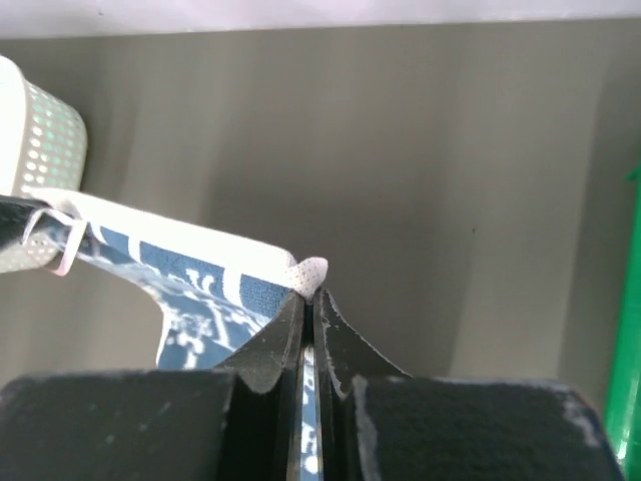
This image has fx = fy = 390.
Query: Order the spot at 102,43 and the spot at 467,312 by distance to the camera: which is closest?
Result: spot at 467,312
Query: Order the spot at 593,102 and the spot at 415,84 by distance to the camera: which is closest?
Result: spot at 593,102
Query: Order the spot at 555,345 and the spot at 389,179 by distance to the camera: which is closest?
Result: spot at 555,345
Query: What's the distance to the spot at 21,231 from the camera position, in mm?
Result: 239
